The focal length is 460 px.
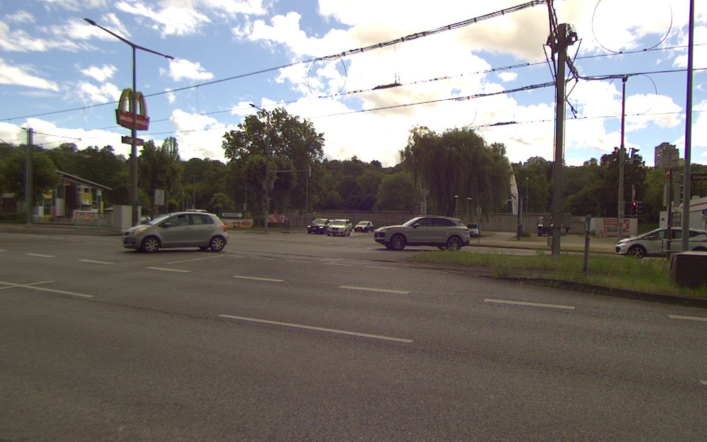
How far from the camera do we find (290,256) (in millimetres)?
15579

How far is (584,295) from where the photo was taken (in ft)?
28.0

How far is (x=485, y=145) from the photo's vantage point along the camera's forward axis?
220ft

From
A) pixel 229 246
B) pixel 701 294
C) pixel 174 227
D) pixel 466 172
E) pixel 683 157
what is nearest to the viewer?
pixel 701 294

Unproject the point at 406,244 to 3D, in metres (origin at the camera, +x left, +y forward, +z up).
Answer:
(-2.66, 22.92, -1.14)

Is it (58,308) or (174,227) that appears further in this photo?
(174,227)

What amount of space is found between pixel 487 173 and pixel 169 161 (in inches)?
1532

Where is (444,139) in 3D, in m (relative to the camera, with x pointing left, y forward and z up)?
(-12.20, 61.91, 10.49)

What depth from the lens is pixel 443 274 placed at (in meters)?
11.5

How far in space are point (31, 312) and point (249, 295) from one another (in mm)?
3150

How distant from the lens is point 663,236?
63.0ft

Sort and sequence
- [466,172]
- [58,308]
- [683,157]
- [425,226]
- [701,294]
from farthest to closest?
[466,172]
[425,226]
[683,157]
[701,294]
[58,308]

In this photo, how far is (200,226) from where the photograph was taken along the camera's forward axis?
1814 centimetres

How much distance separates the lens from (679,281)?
864 cm

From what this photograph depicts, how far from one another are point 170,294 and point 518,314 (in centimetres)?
605

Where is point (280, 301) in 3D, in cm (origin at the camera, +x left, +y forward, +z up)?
(125, 801, -133)

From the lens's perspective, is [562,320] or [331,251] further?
[331,251]

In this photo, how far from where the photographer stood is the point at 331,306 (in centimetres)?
758

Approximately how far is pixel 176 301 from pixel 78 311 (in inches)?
55.0

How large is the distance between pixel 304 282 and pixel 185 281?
2.51 meters

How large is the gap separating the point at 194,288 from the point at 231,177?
58122mm

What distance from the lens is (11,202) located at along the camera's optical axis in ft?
239

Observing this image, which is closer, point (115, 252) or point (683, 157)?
point (683, 157)
